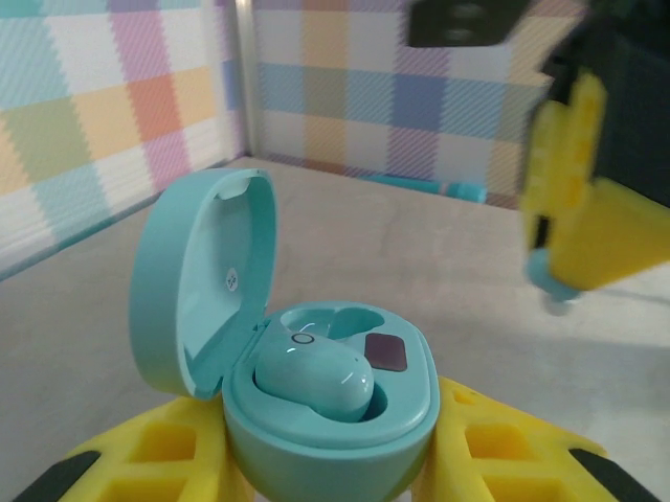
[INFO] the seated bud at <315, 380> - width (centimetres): 1.2
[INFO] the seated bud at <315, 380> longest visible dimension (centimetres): 2.1
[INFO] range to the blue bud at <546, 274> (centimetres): 13.7
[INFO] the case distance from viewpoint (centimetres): 6.5
